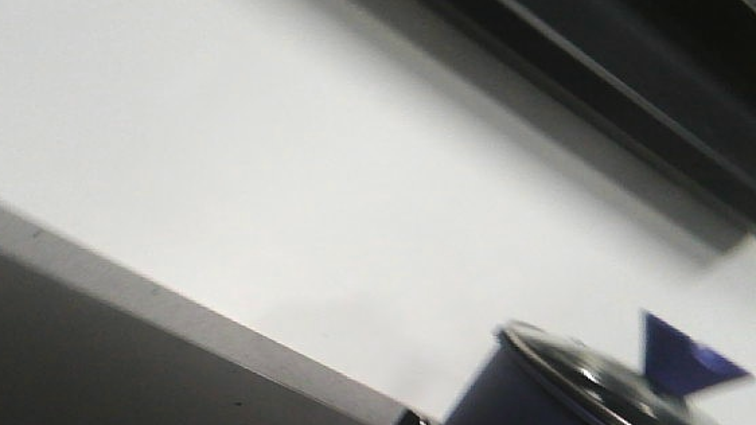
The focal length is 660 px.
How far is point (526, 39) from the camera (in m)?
0.479
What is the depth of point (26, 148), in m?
0.518
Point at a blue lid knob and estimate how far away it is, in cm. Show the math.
Pixel: (682, 366)
Endpoints: (668, 393), (697, 343)
Apparent span = sqrt((697 - 668)^2 + (393 - 343)^2) = 58 px
Physical span: about 3.0 cm
Depth = focal length * physical span / apparent span = 660 * 3.0 / 58 = 34.1 cm
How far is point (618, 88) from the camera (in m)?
0.499
